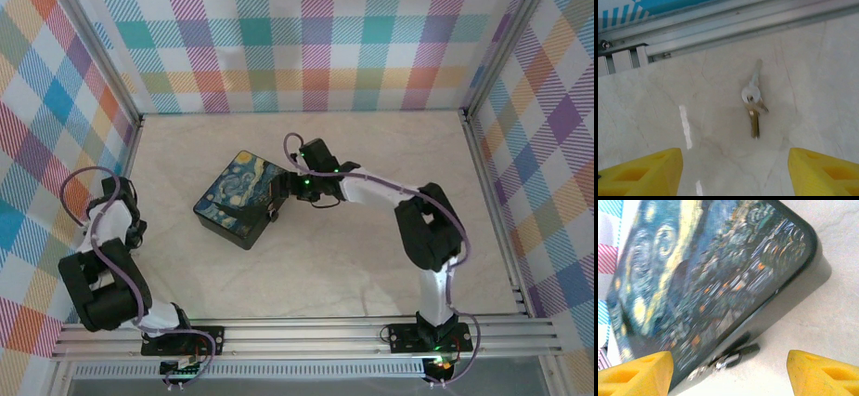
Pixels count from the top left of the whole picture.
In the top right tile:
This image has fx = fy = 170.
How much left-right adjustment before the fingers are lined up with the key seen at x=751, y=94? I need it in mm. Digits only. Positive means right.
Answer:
15
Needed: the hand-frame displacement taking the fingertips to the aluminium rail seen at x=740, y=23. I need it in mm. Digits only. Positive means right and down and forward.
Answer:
6, -61, 106
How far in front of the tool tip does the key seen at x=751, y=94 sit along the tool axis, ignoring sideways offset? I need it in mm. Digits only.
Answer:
66
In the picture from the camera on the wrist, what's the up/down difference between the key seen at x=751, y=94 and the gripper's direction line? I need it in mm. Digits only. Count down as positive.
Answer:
-5
